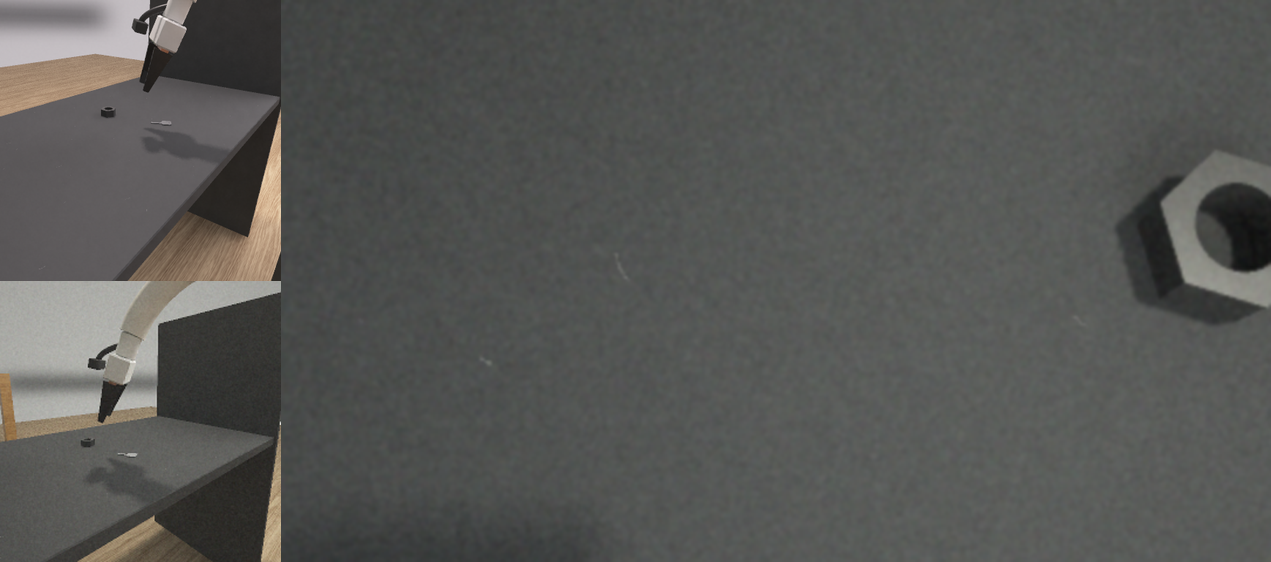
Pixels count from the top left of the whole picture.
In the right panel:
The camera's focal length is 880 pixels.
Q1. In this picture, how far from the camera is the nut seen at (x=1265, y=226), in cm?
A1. 22.5

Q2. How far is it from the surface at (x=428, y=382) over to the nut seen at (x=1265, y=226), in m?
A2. 0.227

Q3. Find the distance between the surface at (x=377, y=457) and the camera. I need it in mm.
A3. 243

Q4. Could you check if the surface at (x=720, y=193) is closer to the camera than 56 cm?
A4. yep

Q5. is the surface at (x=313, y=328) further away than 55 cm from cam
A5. nope

